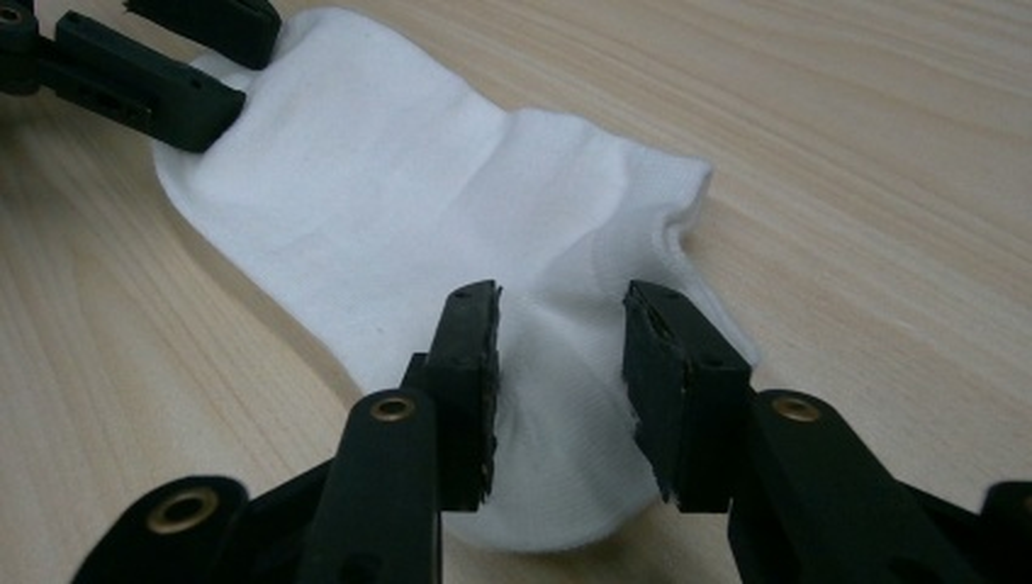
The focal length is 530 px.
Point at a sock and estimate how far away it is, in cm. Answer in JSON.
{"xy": [380, 191], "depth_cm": 13.3}
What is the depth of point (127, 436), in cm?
12.3
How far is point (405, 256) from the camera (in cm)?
11.9
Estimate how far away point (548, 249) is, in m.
0.108
